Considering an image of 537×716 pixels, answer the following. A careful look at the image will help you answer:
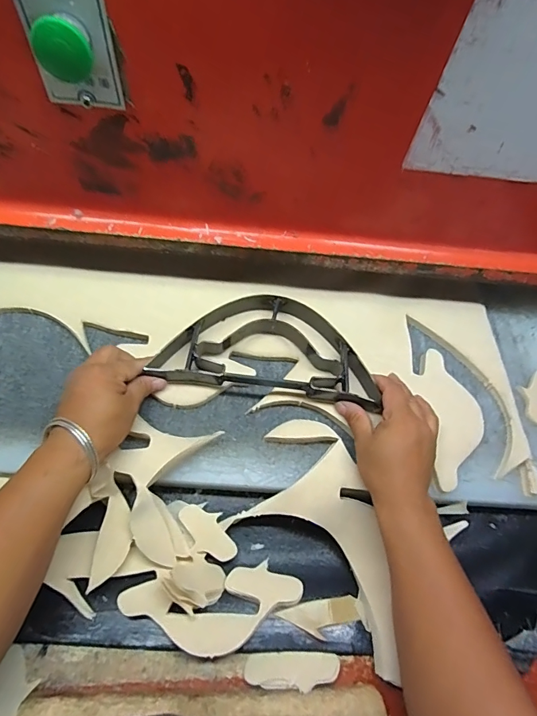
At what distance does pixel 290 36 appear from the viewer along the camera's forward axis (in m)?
0.296

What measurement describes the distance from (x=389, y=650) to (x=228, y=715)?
14.8 cm

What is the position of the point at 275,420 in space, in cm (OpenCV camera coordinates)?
(0.7, 7.0, 46.7)

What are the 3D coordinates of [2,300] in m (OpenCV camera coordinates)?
(-0.311, -0.067, 0.485)

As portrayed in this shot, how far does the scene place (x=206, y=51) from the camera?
30.7 cm

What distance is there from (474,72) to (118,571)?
518 mm

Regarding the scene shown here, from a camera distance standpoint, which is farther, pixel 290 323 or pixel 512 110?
pixel 290 323

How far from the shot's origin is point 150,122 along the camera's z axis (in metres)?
0.355

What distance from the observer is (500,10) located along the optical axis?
0.907ft

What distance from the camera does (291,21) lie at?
28.8 cm

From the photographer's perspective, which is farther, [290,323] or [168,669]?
[290,323]

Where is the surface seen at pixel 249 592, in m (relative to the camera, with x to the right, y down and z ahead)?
(-0.019, 0.226, 0.400)

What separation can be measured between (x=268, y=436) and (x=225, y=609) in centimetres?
16.9

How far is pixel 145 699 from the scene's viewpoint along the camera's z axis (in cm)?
34.4

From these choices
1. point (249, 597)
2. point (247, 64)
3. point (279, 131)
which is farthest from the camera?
point (249, 597)

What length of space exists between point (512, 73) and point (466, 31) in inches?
2.09

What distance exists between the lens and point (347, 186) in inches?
16.25

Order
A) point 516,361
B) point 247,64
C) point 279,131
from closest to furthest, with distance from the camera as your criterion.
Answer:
point 247,64 → point 279,131 → point 516,361

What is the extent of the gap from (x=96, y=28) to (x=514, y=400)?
1.799ft

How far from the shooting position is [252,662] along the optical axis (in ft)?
1.236

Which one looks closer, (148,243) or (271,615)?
(271,615)

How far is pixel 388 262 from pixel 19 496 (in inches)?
16.83

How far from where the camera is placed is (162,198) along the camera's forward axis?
42.9 cm
